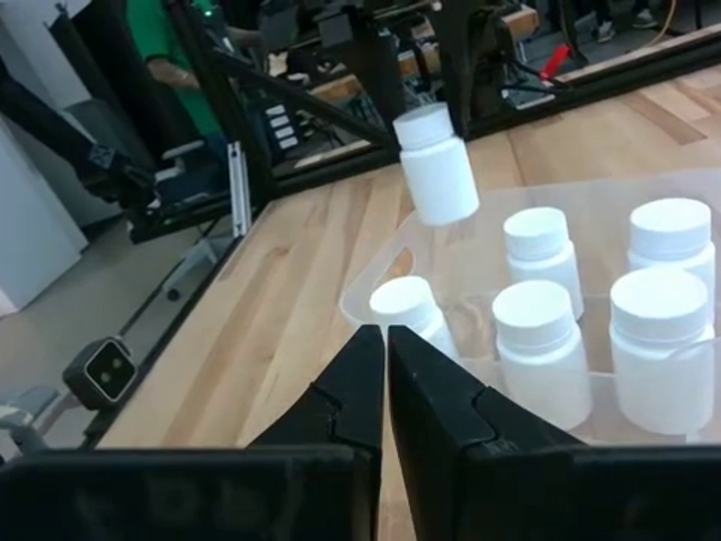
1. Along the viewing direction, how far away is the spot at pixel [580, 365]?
241mm.
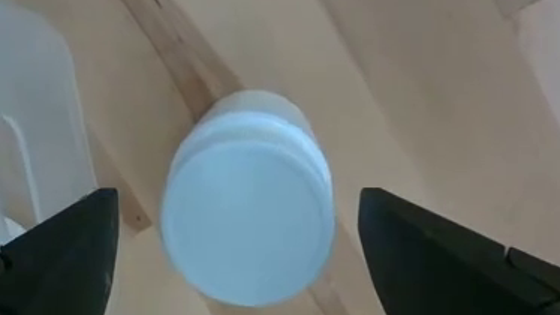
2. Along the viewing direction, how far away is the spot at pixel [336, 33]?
173mm.
